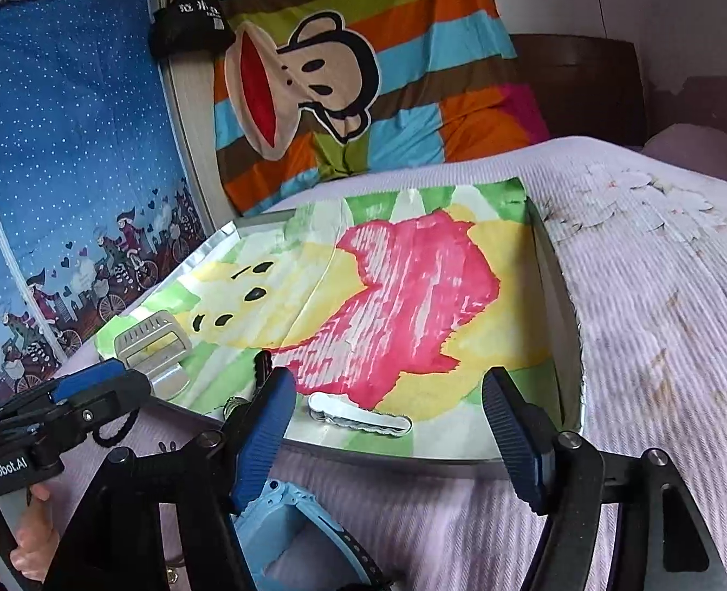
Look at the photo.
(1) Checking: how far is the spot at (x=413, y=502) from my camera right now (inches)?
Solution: approximately 5.0 inches
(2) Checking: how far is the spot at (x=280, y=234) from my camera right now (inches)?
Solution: approximately 14.6 inches
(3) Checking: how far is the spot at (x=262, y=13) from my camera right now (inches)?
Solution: approximately 42.1 inches
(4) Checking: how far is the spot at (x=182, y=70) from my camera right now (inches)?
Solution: approximately 38.7 inches
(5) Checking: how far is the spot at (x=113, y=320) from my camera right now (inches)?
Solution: approximately 9.7 inches
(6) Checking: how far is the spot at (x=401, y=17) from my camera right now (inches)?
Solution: approximately 40.9 inches
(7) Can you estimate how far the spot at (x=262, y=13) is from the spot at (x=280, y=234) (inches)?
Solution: approximately 57.6 inches
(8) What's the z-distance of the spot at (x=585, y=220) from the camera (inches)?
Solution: approximately 9.1 inches
